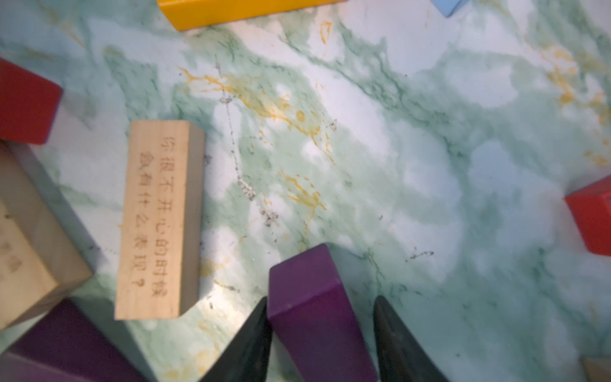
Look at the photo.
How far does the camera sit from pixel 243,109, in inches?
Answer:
4.2in
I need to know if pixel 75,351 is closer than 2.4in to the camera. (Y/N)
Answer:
N
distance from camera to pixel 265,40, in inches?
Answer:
4.4in
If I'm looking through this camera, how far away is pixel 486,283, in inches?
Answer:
4.2in
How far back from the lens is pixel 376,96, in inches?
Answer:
4.4in
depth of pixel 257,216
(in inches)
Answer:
4.0in
